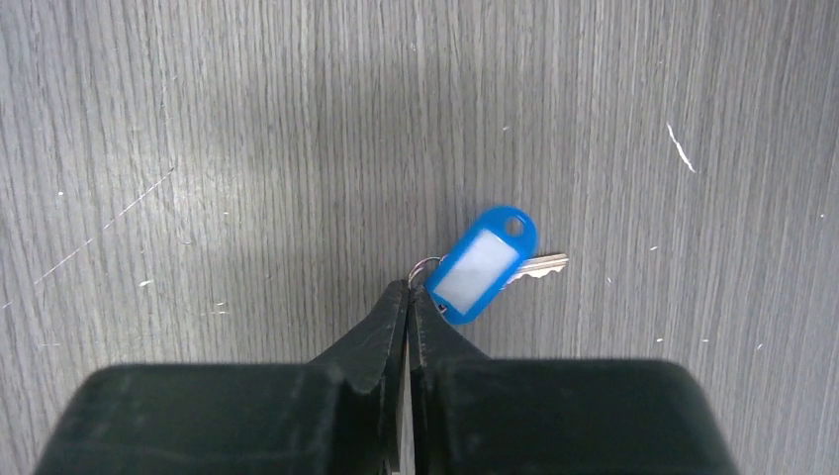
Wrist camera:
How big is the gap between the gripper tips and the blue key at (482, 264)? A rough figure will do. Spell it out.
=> twenty-eight millimetres
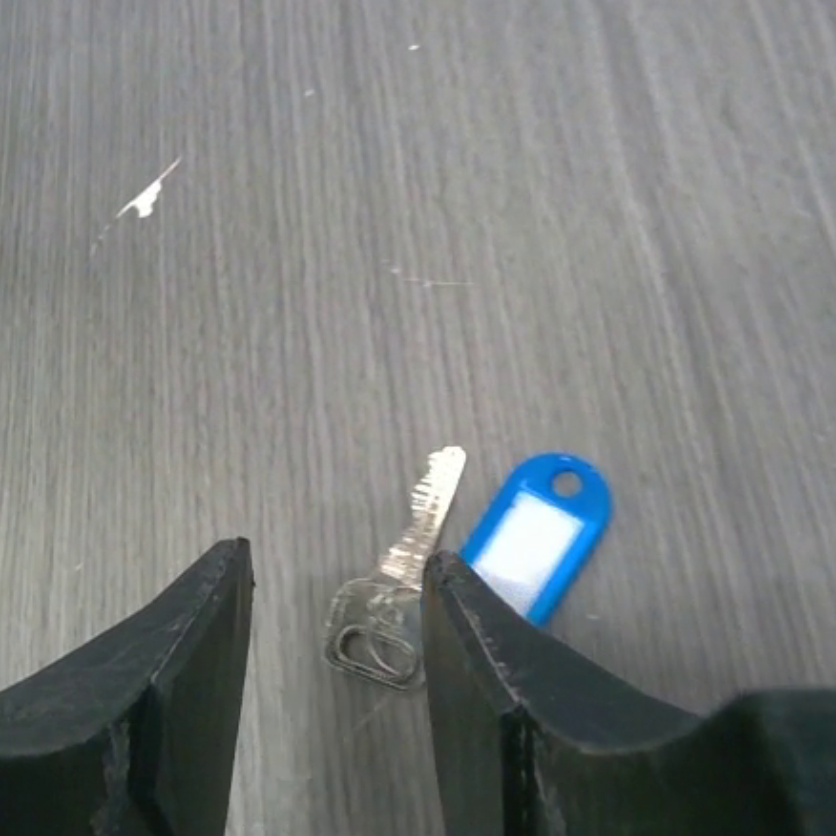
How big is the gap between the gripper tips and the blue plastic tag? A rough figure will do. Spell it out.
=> forty-two millimetres
